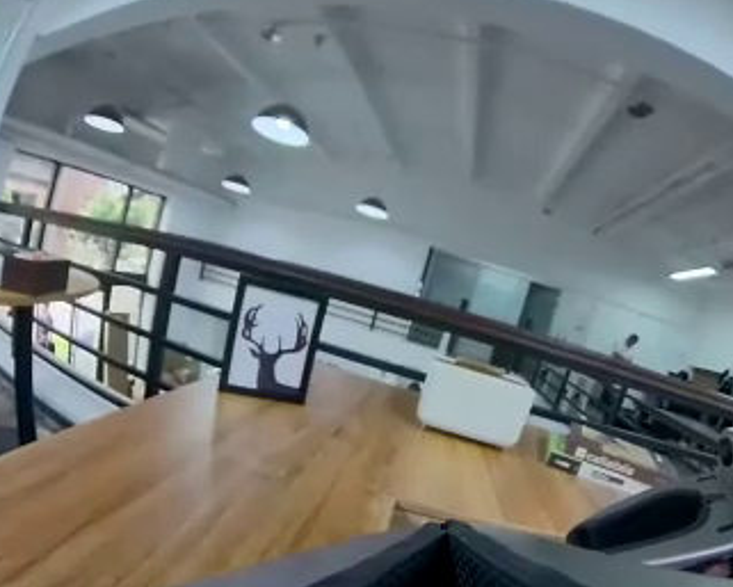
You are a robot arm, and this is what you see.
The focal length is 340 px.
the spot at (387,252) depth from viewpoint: 20.1 ft
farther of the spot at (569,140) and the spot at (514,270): the spot at (514,270)
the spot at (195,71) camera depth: 14.7 ft
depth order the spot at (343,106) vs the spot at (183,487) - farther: the spot at (343,106)
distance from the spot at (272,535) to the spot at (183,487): 0.4 ft
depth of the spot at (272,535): 0.9 ft
